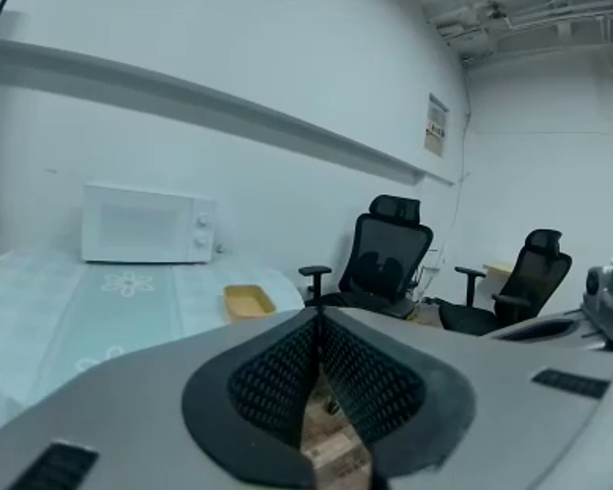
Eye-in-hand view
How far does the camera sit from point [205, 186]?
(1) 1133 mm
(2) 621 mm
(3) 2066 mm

(1)

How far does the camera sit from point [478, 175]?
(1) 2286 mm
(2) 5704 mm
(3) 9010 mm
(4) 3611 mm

(1)

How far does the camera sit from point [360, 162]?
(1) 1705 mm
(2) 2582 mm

(1)

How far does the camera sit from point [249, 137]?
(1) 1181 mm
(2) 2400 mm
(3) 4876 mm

(1)

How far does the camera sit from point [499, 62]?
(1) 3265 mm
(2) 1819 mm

(2)

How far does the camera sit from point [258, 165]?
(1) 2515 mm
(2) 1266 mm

(2)

